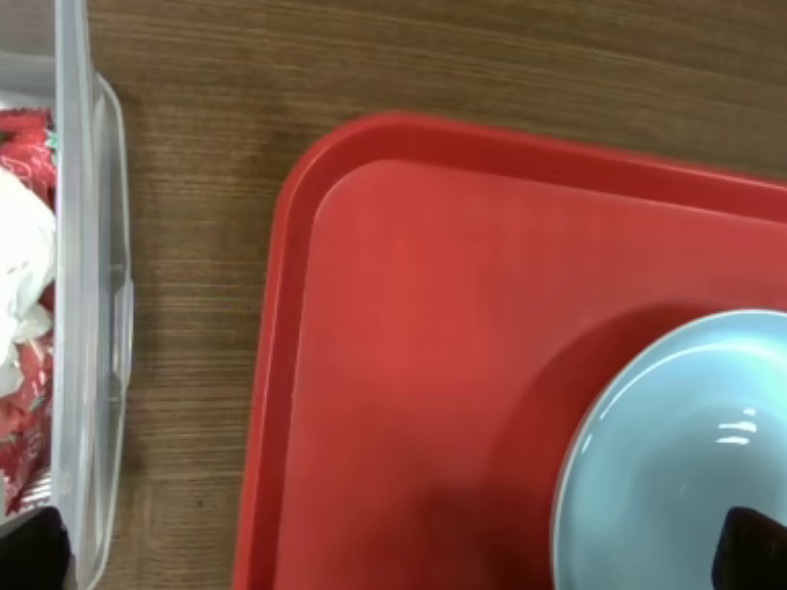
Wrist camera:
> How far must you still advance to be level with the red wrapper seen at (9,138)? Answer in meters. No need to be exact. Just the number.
0.14
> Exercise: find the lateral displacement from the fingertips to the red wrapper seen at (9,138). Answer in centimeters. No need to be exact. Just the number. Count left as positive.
+12
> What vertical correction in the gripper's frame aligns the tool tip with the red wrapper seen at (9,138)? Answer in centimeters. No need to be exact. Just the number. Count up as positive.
+3
